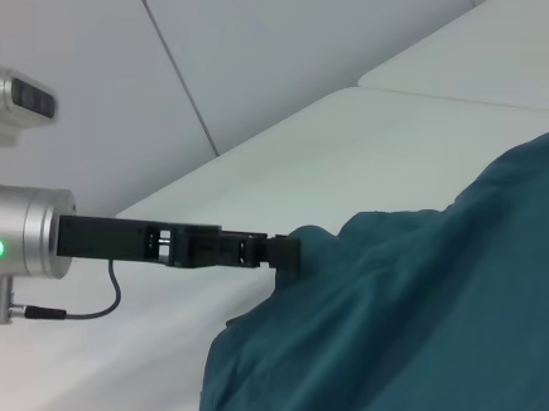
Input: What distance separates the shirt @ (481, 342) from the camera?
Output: ~15.5 inches
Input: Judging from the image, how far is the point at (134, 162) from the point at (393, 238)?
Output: ~16.9 inches
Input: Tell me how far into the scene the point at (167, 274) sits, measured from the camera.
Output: ~25.0 inches
